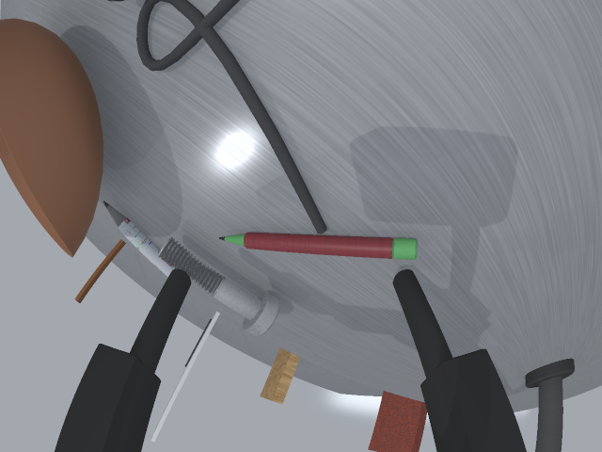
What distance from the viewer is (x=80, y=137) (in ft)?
0.261

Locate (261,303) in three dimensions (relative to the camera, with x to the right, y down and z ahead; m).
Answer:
(-0.032, 0.063, 0.183)

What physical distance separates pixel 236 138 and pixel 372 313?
151 millimetres

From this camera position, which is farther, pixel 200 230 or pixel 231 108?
pixel 200 230

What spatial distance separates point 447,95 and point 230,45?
0.263ft

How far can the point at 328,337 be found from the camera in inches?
9.14

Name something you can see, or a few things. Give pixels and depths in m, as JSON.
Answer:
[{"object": "pen", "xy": [329, 245], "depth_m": 0.117}, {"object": "bowl", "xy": [65, 138], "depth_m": 0.067}, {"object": "marker", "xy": [139, 240], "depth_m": 0.202}, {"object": "bolt", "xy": [225, 289], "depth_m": 0.171}]

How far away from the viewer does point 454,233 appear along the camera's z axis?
96mm

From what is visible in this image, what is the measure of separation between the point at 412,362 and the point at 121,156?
1.149 ft

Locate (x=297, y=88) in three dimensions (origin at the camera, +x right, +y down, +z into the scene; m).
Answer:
(-0.001, -0.050, 0.077)

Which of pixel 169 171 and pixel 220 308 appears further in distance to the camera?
pixel 220 308

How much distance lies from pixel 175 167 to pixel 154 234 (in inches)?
4.31

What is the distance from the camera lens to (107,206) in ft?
0.607

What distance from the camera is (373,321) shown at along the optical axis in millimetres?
177

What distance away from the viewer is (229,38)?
0.222ft

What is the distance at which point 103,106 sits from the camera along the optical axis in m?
0.108

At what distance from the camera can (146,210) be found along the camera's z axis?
17.6cm

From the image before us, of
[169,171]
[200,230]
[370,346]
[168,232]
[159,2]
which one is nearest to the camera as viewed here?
[159,2]
